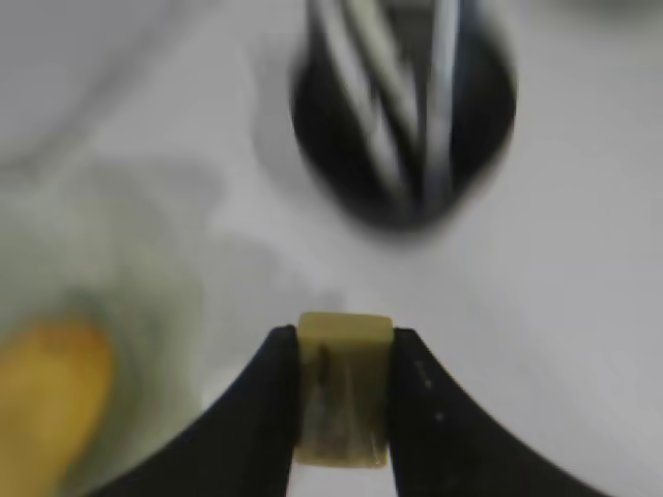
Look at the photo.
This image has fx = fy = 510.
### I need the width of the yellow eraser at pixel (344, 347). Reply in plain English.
The physical width of the yellow eraser at pixel (344, 347) comes out to 1.8 cm.

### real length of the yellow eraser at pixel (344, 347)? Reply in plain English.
The physical length of the yellow eraser at pixel (344, 347) comes to roughly 3.4 cm.

